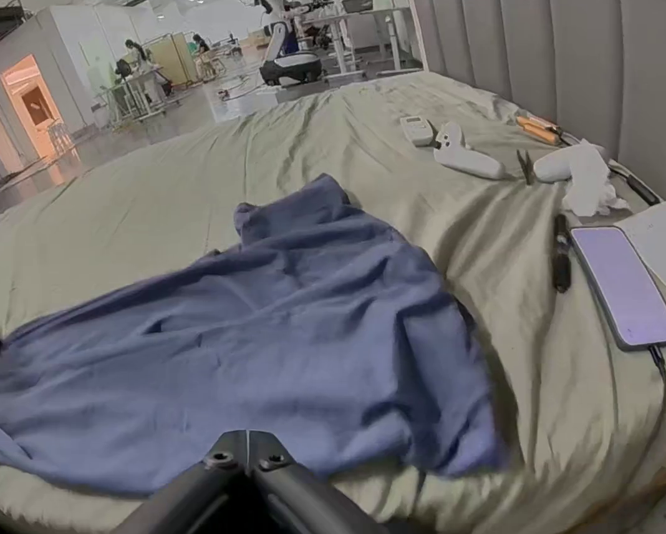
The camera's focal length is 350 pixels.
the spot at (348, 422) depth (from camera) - 9.0 in.
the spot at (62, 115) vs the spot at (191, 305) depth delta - 191.8 in.
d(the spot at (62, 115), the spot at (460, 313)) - 313.4 in.
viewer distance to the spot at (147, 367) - 11.3 in.
